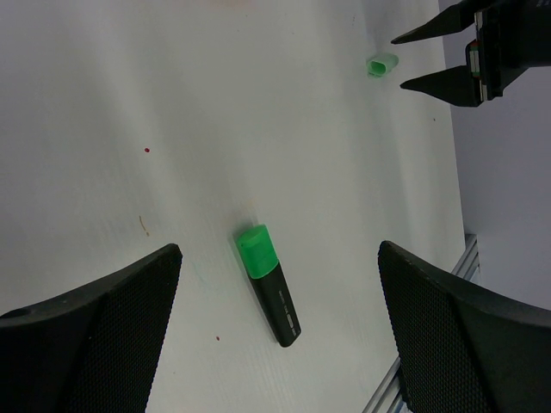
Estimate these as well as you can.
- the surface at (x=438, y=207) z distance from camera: 556 millimeters
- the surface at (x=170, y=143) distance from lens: 212 millimeters
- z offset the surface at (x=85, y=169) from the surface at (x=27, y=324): 113 millimeters
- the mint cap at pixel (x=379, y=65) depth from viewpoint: 387 millimeters
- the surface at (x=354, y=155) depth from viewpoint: 364 millimeters
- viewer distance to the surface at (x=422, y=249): 506 millimeters
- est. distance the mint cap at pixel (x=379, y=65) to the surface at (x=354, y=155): 115 millimeters
